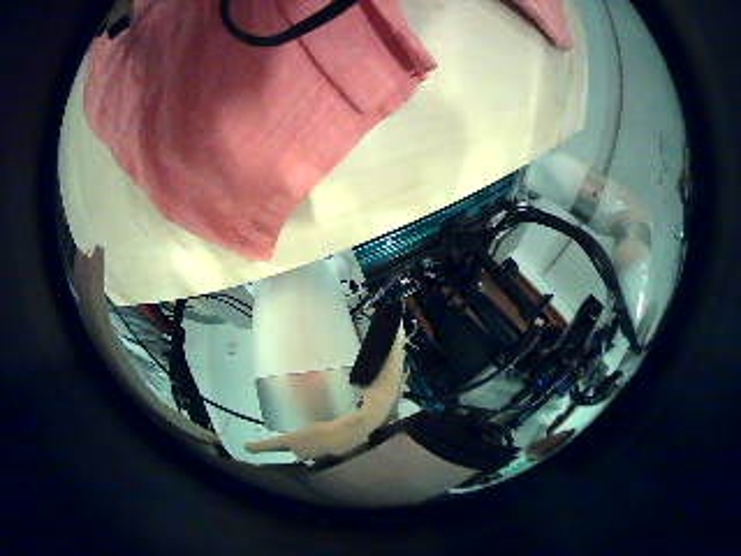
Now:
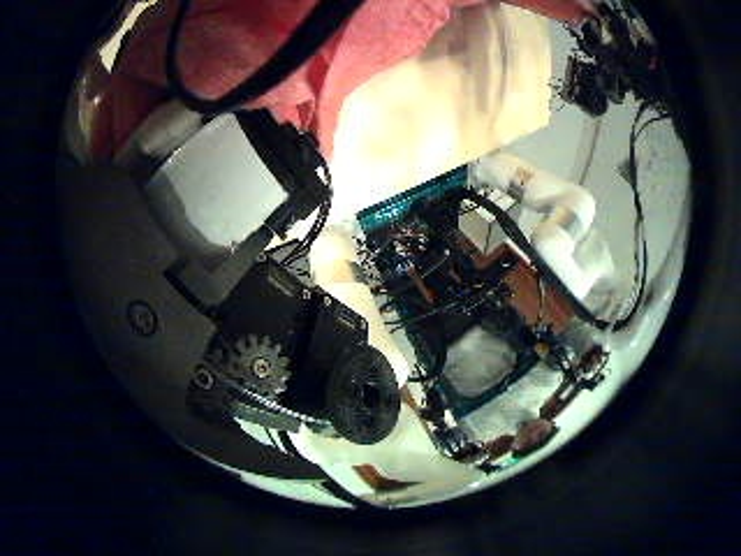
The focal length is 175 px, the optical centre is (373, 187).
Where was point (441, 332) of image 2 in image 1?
[448, 375]
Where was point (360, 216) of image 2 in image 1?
[359, 251]
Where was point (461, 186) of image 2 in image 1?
[504, 197]
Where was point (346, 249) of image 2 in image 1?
[326, 334]
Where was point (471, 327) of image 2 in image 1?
[483, 367]
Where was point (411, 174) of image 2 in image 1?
[471, 171]
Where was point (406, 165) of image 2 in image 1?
[469, 150]
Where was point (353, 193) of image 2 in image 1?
[346, 207]
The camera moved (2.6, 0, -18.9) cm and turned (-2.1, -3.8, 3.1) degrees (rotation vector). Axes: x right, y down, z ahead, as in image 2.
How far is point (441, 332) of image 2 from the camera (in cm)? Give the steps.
Same point in image 1: (448, 375)
Lens distortion: too large to triangulate
Depth by eye ≈ 53.3 cm
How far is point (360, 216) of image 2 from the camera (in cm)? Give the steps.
Same point in image 1: (359, 251)
Lens distortion: small
Corrected for the turn = (359, 251) rotated by (2.1, 3.8, -3.1) degrees = (374, 244)
Parallax in y = 244 − 216 = 28 px
Pixels from centre = 244 − 187 = 57 px
Depth = (focal length × move down − pixels from centre × move ahead) / parallax = (175 × 0 − 57 × (-18.9)) / 28 = (0 − (-1077.3)) / 28 = 1077.3 / 28 = 38.5 cm
